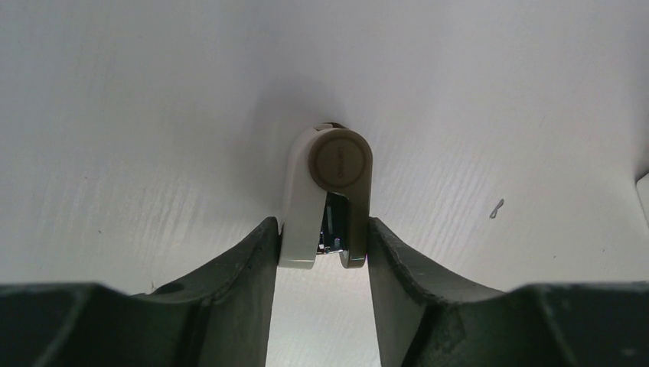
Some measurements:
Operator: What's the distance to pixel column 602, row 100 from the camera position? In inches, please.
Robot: It's roughly 7.0 inches from the lens.
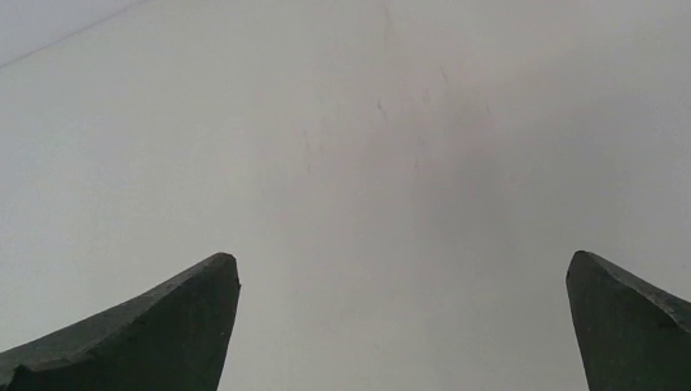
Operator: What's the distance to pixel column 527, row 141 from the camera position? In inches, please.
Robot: It's roughly 12.4 inches from the lens.
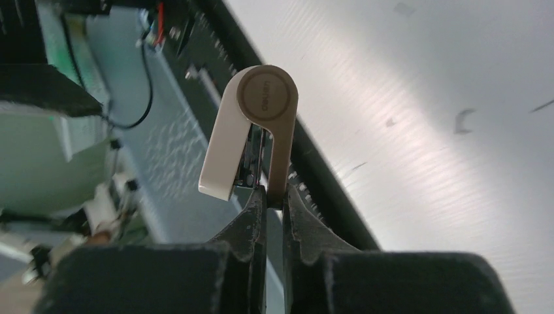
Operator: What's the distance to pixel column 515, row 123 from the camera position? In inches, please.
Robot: It's roughly 6.0 inches from the lens.
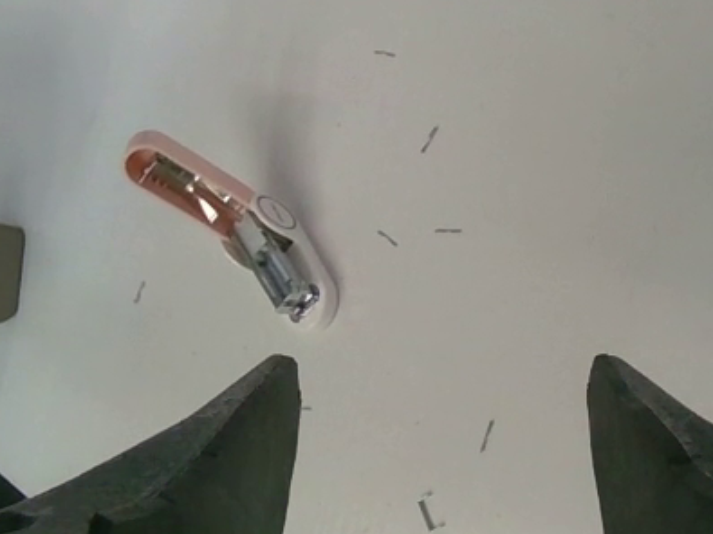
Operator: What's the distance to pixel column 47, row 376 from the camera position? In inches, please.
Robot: It's roughly 19.0 inches from the lens.
